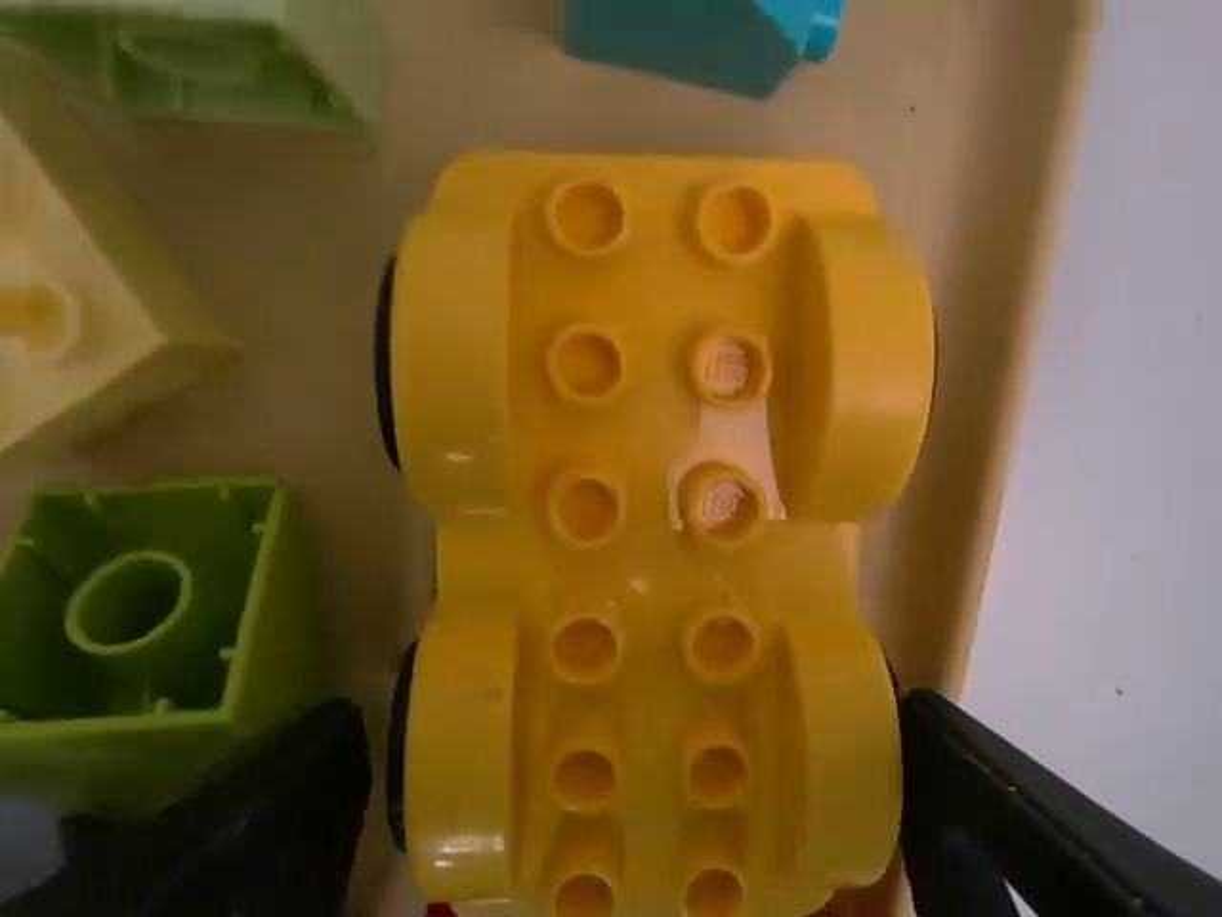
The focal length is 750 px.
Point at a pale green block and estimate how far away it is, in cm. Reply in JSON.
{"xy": [210, 58], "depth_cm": 8.1}
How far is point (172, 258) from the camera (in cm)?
9.8
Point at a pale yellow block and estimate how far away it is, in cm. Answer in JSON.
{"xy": [84, 323], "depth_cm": 8.1}
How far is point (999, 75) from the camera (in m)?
0.103
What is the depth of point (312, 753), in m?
0.075
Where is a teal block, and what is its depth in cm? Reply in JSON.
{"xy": [667, 39], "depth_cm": 9.5}
